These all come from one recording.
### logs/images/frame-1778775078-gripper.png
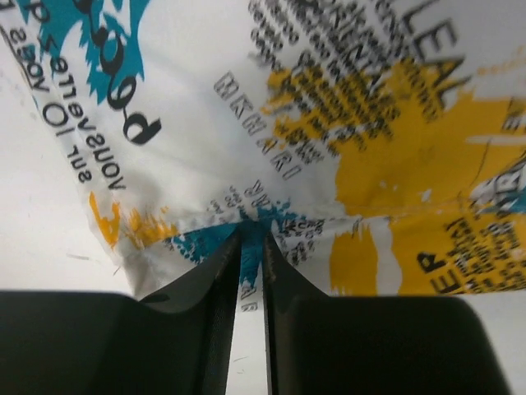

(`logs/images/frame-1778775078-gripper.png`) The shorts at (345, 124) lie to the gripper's right.
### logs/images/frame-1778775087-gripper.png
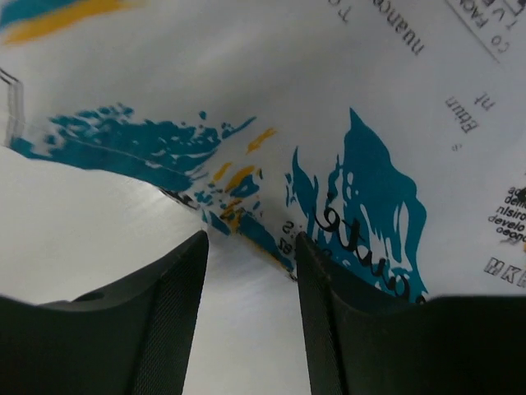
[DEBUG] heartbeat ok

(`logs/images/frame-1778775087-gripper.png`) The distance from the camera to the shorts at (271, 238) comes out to 15.0 centimeters.
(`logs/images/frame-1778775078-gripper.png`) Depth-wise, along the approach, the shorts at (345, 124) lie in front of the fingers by 0.6 centimeters.
